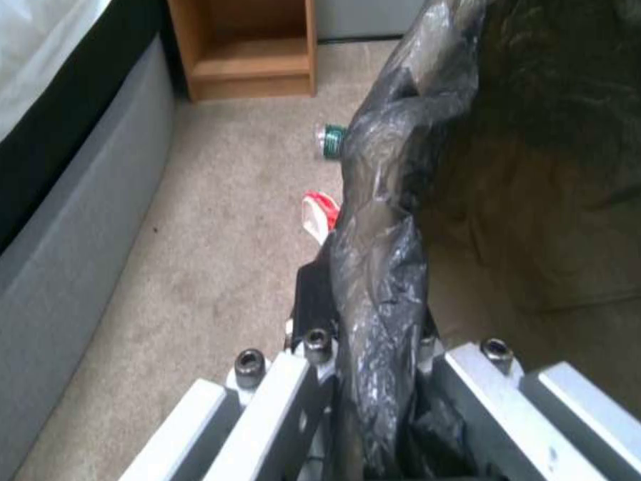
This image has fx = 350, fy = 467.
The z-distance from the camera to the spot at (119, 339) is 69.0 centimetres.
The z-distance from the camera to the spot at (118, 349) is 67.8 centimetres.
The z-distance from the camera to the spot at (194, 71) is 113.8 centimetres.
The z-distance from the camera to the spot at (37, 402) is 56.5 centimetres.
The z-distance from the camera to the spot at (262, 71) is 113.5 centimetres.
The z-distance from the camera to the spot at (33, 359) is 55.0 centimetres.
